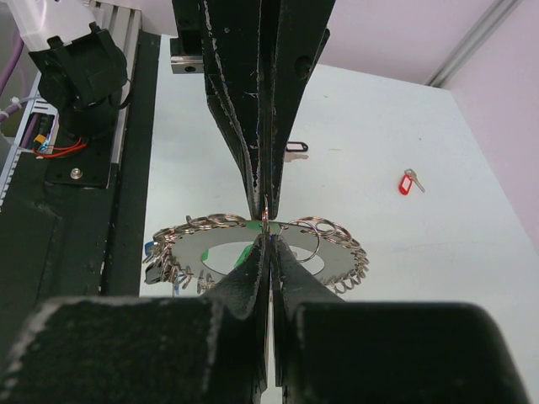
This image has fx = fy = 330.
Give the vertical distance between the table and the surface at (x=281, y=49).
It's 330 mm up.
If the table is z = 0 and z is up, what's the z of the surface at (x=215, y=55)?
It's 320 mm up.
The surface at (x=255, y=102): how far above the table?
Its height is 306 mm.
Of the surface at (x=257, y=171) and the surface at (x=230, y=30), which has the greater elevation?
The surface at (x=230, y=30) is higher.
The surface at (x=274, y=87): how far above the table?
It's 316 mm up.
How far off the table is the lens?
The camera is at 404 mm.
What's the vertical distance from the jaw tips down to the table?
I'd estimate 274 mm.
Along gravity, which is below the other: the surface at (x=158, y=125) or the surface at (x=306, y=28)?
The surface at (x=158, y=125) is lower.
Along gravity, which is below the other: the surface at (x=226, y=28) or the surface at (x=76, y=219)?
It's the surface at (x=76, y=219).
